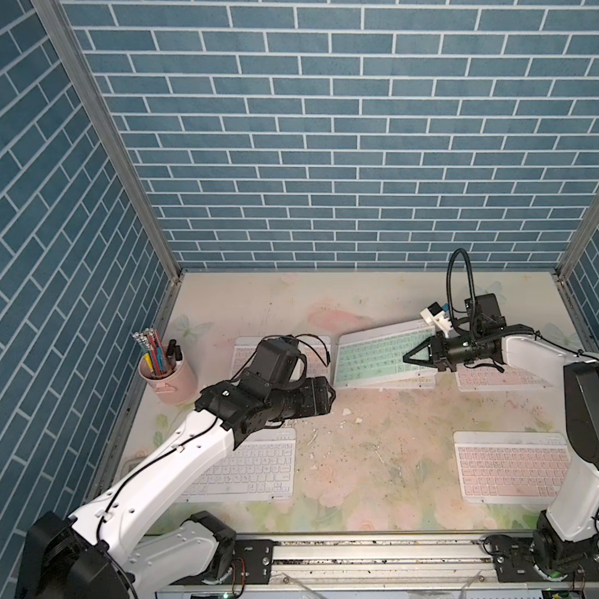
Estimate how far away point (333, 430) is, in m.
0.921
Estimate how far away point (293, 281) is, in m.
1.215
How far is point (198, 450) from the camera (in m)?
0.495
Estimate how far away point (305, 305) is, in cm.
115.0
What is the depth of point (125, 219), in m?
1.023
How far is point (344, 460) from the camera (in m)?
0.875
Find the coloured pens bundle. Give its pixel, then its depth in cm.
(160, 362), 88.4 cm
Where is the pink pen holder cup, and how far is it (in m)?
(179, 387), 0.908 m
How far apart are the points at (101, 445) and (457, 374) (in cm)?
84.2
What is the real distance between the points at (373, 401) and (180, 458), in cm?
54.5
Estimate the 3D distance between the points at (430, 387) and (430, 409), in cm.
5.7
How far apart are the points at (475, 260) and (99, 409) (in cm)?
106.5
